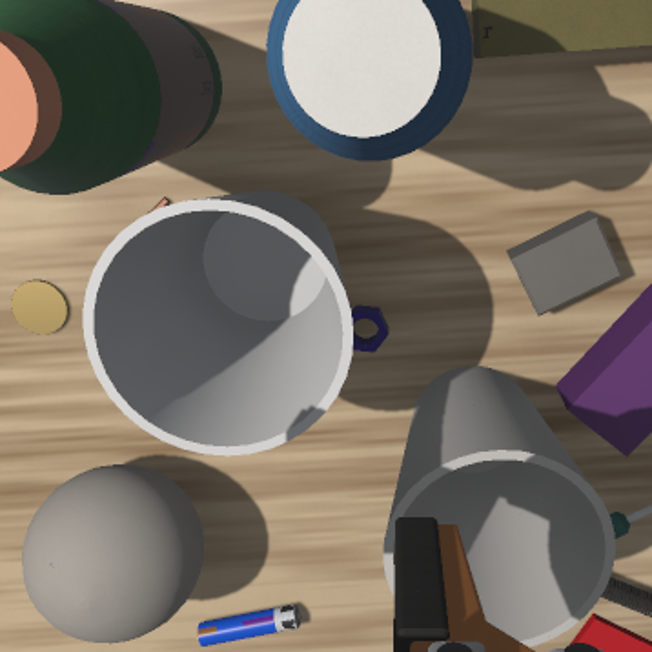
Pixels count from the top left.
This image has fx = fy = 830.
distance from fingertips to the nut at <377, 319>? (Unit: meters) Round it.
0.20 metres

how far is the bottle at <55, 90> off the gripper centerline, left or right? (Unit: meters) Round it.
left 0.03 metres

to point at the bottle at <368, 51> how must the gripper move in left right and up down
(Unit: meters) Round it.
right 0.04 metres, then up 0.08 metres

In gripper-forward terms, how far away is the bottle at <368, 51> from the tips? (Unit: meters) Round it.
0.05 metres

Ignoring left-right and up-down, how far ahead of the fingers along the tool axis is the cup at <505, 505>? (Unit: meters) Round it.
0.17 metres

